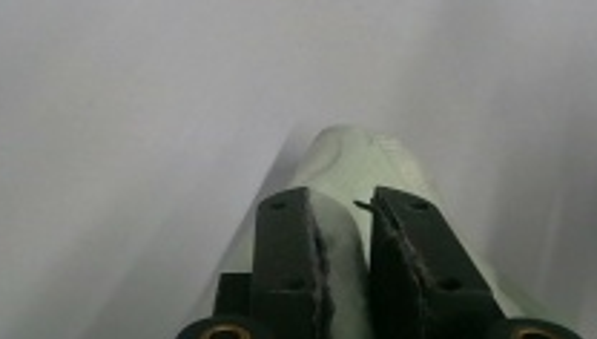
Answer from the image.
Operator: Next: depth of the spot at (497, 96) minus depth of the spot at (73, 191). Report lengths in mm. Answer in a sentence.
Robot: Taking the spot at (73, 191) as the reference, the spot at (497, 96) is farther away by 85 mm.
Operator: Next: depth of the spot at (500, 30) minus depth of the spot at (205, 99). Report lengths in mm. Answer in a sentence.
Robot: Taking the spot at (205, 99) as the reference, the spot at (500, 30) is farther away by 77 mm.
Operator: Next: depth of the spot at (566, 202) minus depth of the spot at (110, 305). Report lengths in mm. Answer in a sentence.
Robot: Taking the spot at (110, 305) as the reference, the spot at (566, 202) is farther away by 79 mm.
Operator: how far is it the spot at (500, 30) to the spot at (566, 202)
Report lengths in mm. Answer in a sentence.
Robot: The straight-line distance between the spot at (500, 30) and the spot at (566, 202) is 79 mm.
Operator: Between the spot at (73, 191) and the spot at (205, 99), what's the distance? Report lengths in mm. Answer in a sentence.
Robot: The Euclidean distance from the spot at (73, 191) to the spot at (205, 99) measures 48 mm.
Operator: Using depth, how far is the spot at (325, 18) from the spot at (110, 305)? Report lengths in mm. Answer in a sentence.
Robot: The vector from the spot at (325, 18) to the spot at (110, 305) has a length of 130 mm.
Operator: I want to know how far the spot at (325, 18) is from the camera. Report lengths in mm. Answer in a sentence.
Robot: From the lens, the spot at (325, 18) is about 224 mm away.
